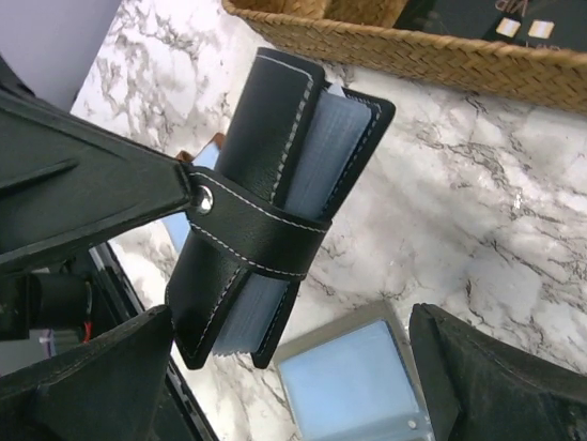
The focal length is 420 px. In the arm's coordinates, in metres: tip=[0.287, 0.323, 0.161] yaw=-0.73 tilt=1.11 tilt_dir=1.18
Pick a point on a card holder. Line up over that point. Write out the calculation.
Card holder: pixel (269, 182)
Where the gripper would land: (294, 314)
Gap right in the picture ≈ 0.015 m, after correcting for the viewing angle (in raw pixels, the point is left of the landing spot)
Gap up in the picture ≈ 0.037 m
Picture right, in the arm's axes = (cos(yaw), sin(yaw)) = (cos(-0.73), sin(-0.73)) = (0.745, -0.667)
Picture up, in the arm's axes = (-sin(yaw), cos(yaw)) = (0.667, 0.745)
Move = gap right × picture right + gap up × picture up = 0.015 × (0.745, -0.667) + 0.037 × (0.667, 0.745) = (0.036, 0.018) m
Target = tip + move = (0.287, 0.323) + (0.036, 0.018) = (0.323, 0.341) m
Length of the move = √(0.036² + 0.018²) = 0.040 m
Lined up to begin with (within 0.02 m)? 0.040 ≥ 0.02, so no
